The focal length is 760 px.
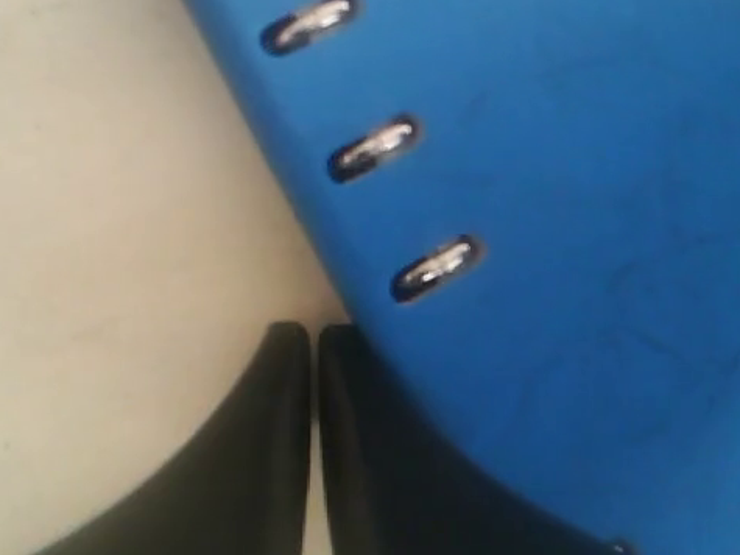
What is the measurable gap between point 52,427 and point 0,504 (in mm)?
14

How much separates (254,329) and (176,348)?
0.041ft

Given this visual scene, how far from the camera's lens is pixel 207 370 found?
0.397 ft

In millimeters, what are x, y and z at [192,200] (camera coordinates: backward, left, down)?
(-119, 28, -12)

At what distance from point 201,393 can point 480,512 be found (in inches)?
2.38

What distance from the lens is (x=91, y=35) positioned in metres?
0.11

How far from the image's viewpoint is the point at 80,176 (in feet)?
0.38

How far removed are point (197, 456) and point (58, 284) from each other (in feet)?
0.15

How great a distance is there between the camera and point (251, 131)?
11.2cm

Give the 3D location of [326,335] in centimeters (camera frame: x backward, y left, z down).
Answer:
(-11.9, 0.7, 0.9)

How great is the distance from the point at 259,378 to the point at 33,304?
0.04 meters

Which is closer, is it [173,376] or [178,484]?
[178,484]

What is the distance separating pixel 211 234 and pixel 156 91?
0.02 m

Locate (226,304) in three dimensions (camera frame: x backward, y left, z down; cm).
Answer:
(-12.1, 2.3, 0.4)

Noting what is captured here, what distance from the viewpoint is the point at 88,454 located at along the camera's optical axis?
119 millimetres

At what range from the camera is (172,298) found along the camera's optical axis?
11.9 cm

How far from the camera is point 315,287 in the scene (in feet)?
0.40

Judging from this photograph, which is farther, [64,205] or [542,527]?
[64,205]

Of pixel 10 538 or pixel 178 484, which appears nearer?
pixel 178 484

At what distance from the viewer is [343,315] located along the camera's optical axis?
124 mm

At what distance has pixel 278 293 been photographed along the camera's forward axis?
0.12 m
